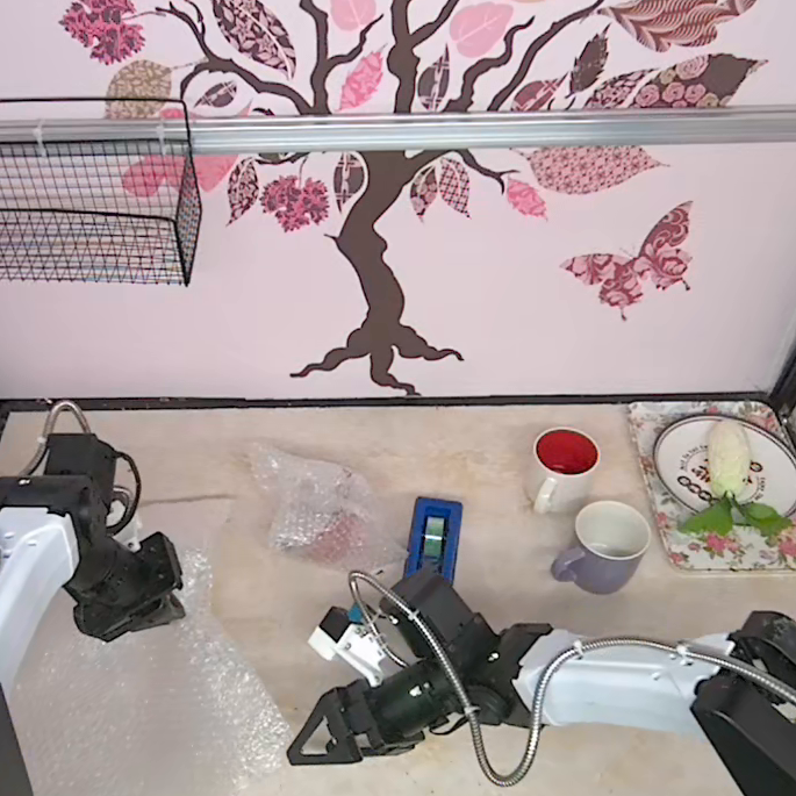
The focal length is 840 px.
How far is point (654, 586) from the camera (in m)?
1.050
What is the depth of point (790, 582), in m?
1.040
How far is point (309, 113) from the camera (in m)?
0.949
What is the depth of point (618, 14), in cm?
87.2
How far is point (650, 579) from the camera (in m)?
1.040
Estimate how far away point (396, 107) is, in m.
0.948
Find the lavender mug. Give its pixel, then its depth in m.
(611, 537), 1.024 m
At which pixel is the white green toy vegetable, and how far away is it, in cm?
(729, 447), 112.7 cm
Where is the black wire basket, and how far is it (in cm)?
(109, 193), 96.6 cm
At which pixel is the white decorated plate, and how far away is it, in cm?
(777, 475), 112.9 cm
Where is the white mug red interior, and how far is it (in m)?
(564, 460), 1.083 m
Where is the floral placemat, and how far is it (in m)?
(685, 550), 1.063 m
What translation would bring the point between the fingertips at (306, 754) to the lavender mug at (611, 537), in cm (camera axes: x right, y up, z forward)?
36.0, 19.9, 20.0
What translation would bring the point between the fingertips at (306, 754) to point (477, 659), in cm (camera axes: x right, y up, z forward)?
15.3, 11.4, -9.7
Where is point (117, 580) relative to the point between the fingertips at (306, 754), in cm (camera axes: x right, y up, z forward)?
-16.2, 18.0, -7.8
